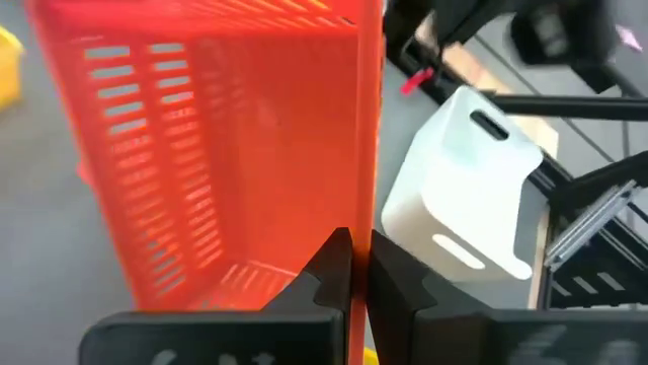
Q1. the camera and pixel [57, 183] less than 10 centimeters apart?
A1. No

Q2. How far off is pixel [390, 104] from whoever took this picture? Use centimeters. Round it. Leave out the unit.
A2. 43

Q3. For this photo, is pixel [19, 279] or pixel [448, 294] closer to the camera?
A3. pixel [448, 294]

